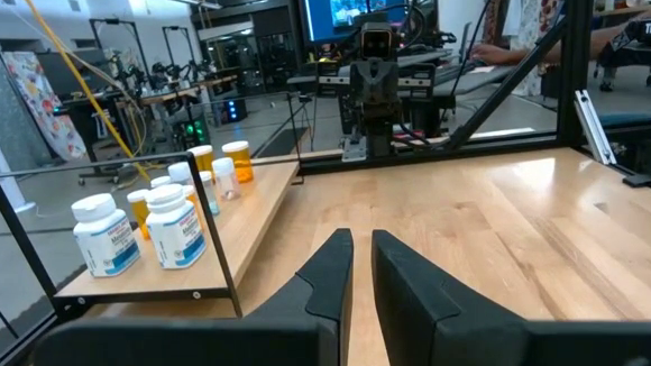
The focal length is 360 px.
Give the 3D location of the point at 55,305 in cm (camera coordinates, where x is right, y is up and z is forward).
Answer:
(-28.2, -12.8, 37.4)

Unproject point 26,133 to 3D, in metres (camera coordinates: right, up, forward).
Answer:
(-3.687, 0.614, 4.450)

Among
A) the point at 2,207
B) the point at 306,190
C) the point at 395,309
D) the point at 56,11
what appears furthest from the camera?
the point at 56,11

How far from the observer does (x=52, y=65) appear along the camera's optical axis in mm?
4126

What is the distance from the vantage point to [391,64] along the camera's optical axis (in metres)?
0.529

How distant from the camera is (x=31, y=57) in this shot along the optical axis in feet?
13.837

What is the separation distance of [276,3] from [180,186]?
4.828 metres

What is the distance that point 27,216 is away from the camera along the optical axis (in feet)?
11.448

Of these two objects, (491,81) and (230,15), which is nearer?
(491,81)

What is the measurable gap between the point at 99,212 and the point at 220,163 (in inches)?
8.04

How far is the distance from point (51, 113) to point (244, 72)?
2390mm

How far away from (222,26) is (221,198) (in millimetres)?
4759

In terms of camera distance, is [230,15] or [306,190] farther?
[230,15]

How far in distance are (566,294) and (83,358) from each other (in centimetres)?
39.3

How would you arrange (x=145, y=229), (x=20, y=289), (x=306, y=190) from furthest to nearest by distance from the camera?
(x=20, y=289) > (x=306, y=190) > (x=145, y=229)

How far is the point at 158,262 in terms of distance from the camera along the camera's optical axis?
0.409 meters

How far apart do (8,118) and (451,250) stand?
5.545m

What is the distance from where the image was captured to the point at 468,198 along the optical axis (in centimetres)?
54.9

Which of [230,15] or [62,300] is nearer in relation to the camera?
[62,300]

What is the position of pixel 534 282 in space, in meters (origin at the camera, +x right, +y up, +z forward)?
(0.205, -0.097, 0.351)

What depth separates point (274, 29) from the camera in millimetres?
4306

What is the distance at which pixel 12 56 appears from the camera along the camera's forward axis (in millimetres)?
4237

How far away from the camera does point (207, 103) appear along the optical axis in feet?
14.784
